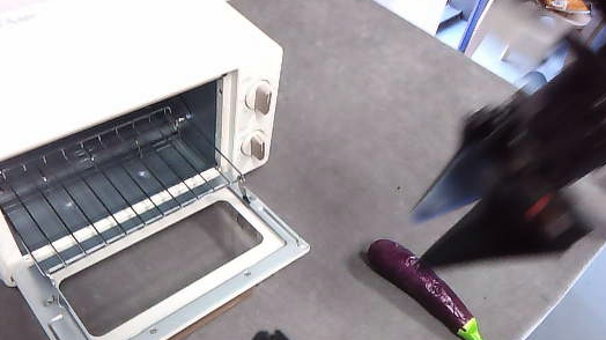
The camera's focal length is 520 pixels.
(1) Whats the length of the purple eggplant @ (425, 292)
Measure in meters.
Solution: Around 0.158 m.
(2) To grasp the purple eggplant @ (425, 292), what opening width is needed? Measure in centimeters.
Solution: Around 3.9 cm.
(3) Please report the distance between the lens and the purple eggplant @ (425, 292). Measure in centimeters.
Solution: Around 62.9 cm.
